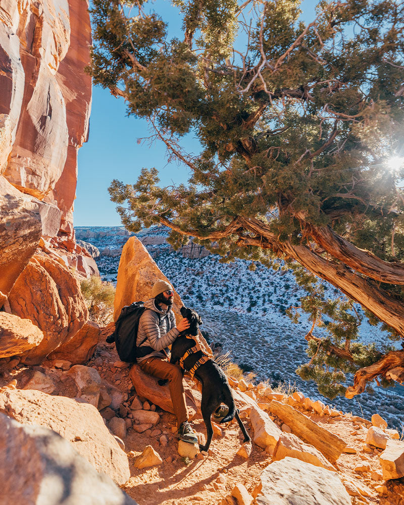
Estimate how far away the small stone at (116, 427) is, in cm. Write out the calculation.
Opposite edges: (120, 417), (120, 438)
Real size ≈ 21.0 cm
Size in pixels = 438 − 417 = 21 px
Focal length ≈ 270 px
Distance = focal length × real size ÷ size in pixels = 270 × 21.0 ÷ 21 = 270.0 cm
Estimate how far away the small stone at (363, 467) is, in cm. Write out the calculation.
Opposite edges: (354, 468), (370, 466)
Real size ≈ 19.8 cm
Size in pixels = √((370 − 354)² + (468 − 466)²) = 16 px
Distance = focal length × real size ÷ size in pixels = 270 × 19.8 ÷ 16 = 334.1 cm
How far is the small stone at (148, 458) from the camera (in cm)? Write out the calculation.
Opposite edges: (133, 464), (161, 458)
Real size ≈ 25.4 cm
Size in pixels = √((161 − 133)² + (464 − 458)²) = 29 px
Distance = focal length × real size ÷ size in pixels = 270 × 25.4 ÷ 29 = 236.5 cm
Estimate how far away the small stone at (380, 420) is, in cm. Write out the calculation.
Opposite edges: (371, 422), (386, 422)
Real size ≈ 29.2 cm
Size in pixels = 386 − 371 = 15 px
Distance = focal length × real size ÷ size in pixels = 270 × 29.2 ÷ 15 = 525.6 cm
